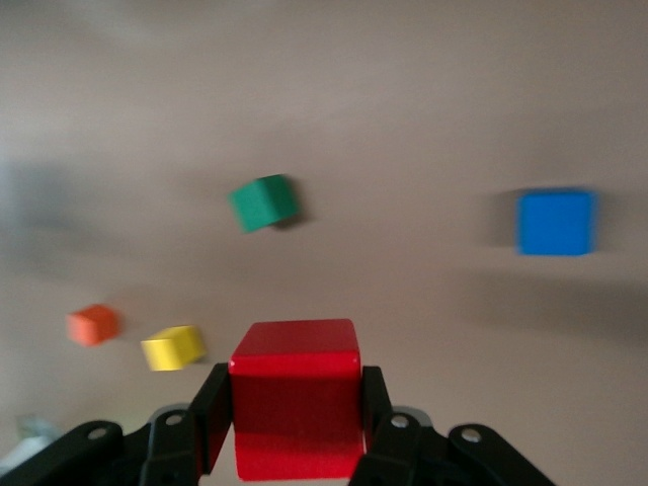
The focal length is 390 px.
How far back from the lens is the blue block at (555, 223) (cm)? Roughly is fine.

30 cm

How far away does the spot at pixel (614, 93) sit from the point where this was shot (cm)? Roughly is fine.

30 cm

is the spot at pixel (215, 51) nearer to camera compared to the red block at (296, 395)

no

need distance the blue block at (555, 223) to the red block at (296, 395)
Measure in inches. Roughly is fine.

10 in

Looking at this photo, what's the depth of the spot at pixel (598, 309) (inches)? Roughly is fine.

14 in

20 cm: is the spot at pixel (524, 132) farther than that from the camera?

yes

